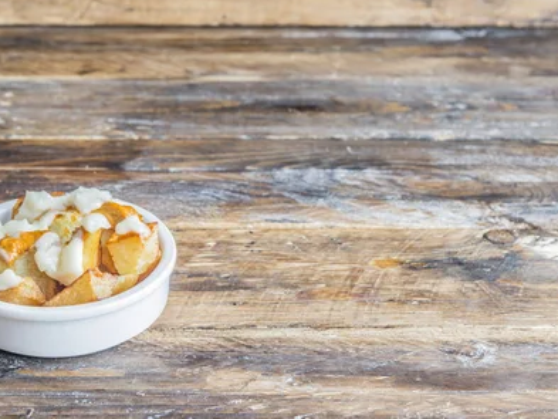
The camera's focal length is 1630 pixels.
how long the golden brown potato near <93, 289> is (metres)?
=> 0.057
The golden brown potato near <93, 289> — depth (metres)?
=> 0.997
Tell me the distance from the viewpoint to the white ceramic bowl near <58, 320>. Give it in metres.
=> 0.991
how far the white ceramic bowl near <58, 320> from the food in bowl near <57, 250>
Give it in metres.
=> 0.043
